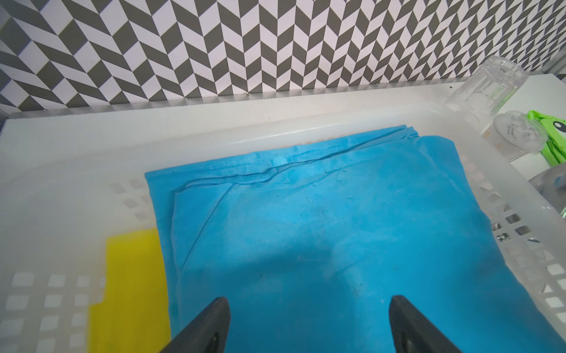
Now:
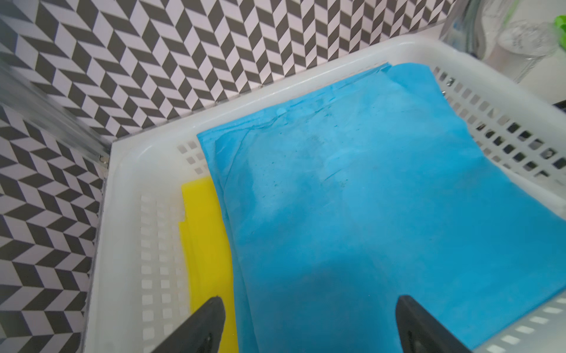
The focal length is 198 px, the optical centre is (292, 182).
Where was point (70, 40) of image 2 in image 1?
out of view
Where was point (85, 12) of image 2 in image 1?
out of view
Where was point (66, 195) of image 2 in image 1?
out of view
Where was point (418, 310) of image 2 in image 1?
on the gripper
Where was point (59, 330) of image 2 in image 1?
out of view
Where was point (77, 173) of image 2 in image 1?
out of view
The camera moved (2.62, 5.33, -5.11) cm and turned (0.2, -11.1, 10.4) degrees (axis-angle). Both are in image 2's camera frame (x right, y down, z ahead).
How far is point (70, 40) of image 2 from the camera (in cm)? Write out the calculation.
Same point in image 1: out of view, so can't triangulate
Depth by eye ≈ 25.8 cm
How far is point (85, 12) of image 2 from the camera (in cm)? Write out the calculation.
Same point in image 1: out of view, so can't triangulate
Depth by eye ≈ 24.6 cm
